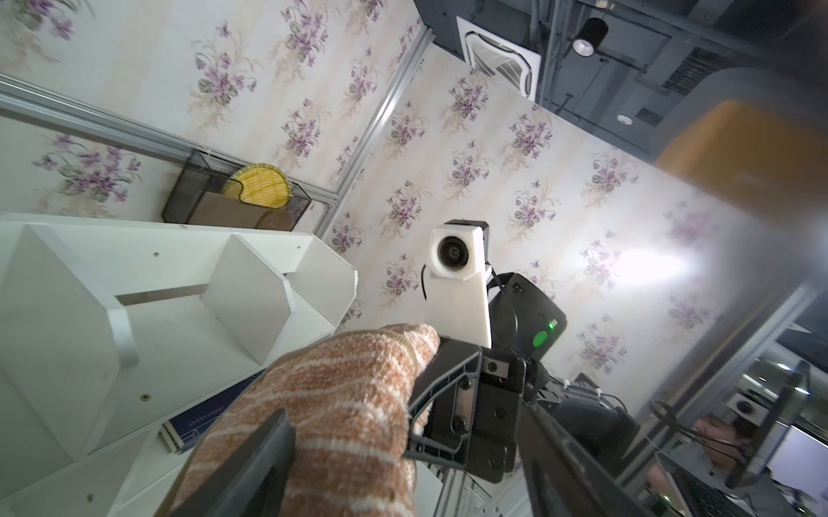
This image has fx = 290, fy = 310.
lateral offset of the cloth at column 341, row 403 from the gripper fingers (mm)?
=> The sideways correction needed to align the end effector with the cloth at column 341, row 403 is 24 millimetres left.
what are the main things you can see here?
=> striped cloth, white shelf, wire basket, camera, robot parts, floral wallpaper
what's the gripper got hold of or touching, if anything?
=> a striped, fuzzy cloth
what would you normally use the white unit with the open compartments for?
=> storing or displaying things
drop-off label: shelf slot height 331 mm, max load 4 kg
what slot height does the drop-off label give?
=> the label gives a slot height of 331 mm.
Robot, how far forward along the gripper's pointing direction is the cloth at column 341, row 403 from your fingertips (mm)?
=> Ignoring sideways offset, the cloth at column 341, row 403 is ahead of the fingertips along the gripper's pointing direction by 6 millimetres.
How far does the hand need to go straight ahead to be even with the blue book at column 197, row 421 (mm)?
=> Projected onto the approach axis, the distance from the fingertips to the blue book at column 197, row 421 comes to 174 millimetres.
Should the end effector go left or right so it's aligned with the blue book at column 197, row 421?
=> To bring the tool in line with the blue book at column 197, row 421, nudge it left.
